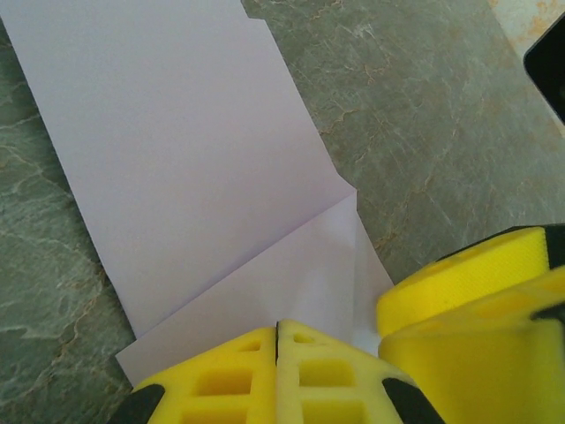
Between the spot at pixel (86, 222) and the spot at pixel (411, 354), how far is it?
A. 14.6 centimetres
B. 4.6 centimetres
C. 8.2 centimetres
D. 25.9 centimetres
-> C
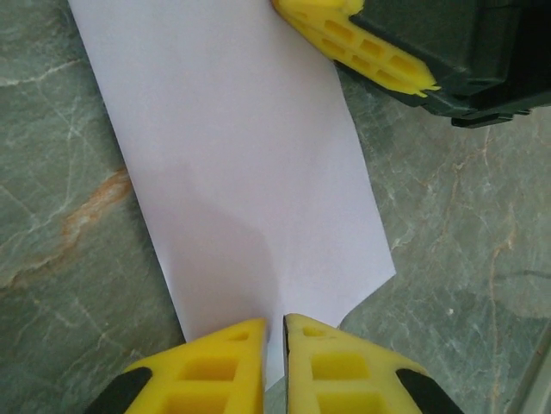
Between the spot at pixel (441, 319) and the spot at pixel (498, 47), how far is it?
A. 22.1 centimetres
B. 12.7 centimetres
-> B
